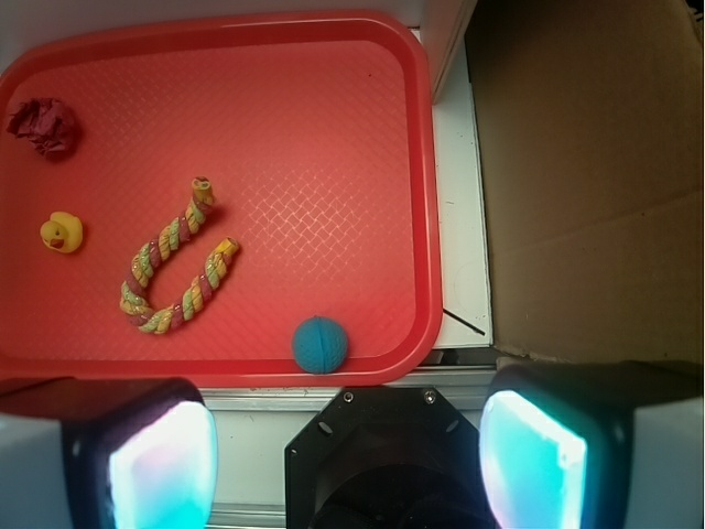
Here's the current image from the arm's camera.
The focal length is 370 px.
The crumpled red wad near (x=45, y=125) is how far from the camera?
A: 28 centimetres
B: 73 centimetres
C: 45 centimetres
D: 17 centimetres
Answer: A
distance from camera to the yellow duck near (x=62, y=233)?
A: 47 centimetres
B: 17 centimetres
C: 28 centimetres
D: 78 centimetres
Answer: C
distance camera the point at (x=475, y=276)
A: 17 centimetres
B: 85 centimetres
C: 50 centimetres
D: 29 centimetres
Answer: D
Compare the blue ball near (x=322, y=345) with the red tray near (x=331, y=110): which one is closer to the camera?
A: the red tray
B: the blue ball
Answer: B
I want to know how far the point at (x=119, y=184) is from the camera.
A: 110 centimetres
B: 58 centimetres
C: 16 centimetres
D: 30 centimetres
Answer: D
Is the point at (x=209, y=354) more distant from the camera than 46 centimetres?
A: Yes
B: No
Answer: B
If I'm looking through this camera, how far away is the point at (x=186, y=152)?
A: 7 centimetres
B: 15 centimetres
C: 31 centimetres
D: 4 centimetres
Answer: C
